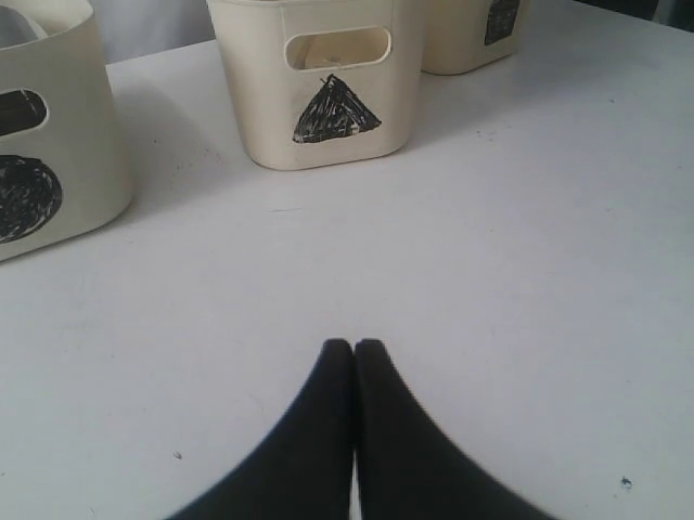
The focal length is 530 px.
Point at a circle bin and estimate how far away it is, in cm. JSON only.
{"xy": [42, 161], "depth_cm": 34.8}
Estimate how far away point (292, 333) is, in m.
0.32
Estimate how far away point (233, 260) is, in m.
0.37
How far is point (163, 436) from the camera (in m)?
0.27
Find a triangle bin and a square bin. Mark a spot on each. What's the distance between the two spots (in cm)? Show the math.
Triangle bin: at (320, 82), depth ≈ 41.1 cm
Square bin: at (473, 33), depth ≈ 58.9 cm
Offset in the image plane ≈ 19.1 cm
Depth offset = 58.9 − 41.1 = 17.8 cm
Straight-line distance = √(offset in the image plane² + depth offset²) = √(19.1² + 17.8²) = 26.1 cm
